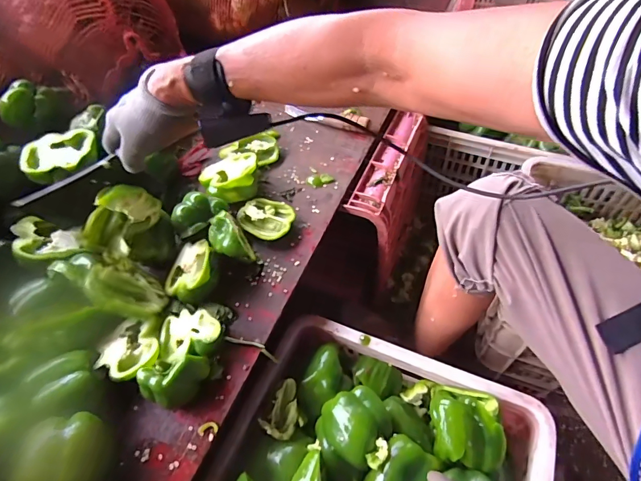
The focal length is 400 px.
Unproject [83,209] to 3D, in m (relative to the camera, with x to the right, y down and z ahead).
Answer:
(-0.330, -0.043, 0.565)

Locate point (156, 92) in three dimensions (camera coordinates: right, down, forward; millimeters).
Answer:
(-153, -138, 377)

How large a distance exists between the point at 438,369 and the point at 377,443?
12.6 cm

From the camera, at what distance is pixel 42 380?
0.438 meters

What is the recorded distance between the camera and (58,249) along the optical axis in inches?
21.35

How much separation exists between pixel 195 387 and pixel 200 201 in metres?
0.253

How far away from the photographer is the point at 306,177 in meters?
0.661

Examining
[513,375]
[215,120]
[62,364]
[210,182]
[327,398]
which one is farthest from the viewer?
[513,375]

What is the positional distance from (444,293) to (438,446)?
8.04 inches

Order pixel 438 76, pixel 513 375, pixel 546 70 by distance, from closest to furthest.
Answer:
pixel 546 70, pixel 438 76, pixel 513 375

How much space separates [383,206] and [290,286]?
7.86 inches

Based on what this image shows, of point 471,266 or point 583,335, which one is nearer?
point 583,335

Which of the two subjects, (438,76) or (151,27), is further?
(151,27)

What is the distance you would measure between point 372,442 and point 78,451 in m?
0.305

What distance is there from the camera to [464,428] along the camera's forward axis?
46.9cm

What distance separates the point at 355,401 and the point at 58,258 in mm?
426

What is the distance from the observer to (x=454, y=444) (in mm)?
462

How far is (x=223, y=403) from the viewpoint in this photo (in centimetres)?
47.8

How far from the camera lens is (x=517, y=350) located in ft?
2.048

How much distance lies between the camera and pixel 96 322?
51.7 centimetres

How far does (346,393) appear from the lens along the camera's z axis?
0.515 meters

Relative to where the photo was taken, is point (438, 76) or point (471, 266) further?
point (471, 266)

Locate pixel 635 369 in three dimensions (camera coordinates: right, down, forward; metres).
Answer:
(0.320, 0.131, 0.400)
